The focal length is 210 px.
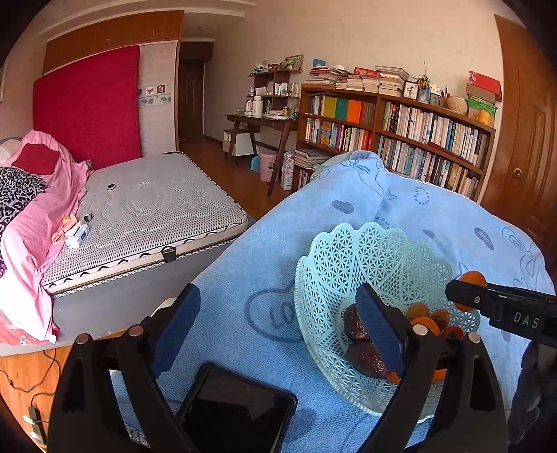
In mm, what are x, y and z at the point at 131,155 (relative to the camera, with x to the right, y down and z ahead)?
(-2024, -1015, 2367)

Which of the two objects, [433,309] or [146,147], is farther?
[146,147]

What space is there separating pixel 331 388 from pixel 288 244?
5.81 inches

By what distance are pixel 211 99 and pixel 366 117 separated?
13.167ft

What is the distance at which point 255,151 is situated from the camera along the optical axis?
301.4cm

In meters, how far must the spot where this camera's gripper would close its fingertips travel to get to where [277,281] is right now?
0.06

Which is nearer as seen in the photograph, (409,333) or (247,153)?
(409,333)

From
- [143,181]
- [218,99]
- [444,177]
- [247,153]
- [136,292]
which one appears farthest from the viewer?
[218,99]

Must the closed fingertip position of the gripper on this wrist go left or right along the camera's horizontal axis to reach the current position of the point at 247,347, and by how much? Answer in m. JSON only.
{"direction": "left", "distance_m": 0.022}

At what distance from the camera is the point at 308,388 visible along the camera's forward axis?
0.13 meters

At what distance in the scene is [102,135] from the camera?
1928 millimetres

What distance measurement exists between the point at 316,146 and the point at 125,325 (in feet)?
6.32

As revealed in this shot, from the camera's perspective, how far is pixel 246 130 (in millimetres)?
2812

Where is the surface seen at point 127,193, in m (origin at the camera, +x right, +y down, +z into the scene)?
(-0.981, -0.227, 1.158)

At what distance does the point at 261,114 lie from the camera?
2228 mm

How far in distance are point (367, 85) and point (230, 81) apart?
3.02 m

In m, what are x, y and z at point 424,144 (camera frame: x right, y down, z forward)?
(0.930, -0.524, 1.026)

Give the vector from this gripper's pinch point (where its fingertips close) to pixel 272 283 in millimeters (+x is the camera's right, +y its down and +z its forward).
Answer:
(-3, 13, 53)

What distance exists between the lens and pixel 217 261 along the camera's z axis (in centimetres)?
19.5

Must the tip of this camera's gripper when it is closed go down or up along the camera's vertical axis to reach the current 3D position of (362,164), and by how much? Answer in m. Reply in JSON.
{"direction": "up", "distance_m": 0.160}

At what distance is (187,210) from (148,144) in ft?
8.43

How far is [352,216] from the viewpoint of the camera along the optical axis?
277mm

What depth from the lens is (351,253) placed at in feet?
0.76

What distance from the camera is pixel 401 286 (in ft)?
0.74

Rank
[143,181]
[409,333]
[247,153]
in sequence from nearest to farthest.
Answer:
[409,333] < [143,181] < [247,153]

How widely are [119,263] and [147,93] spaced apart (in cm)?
302.7
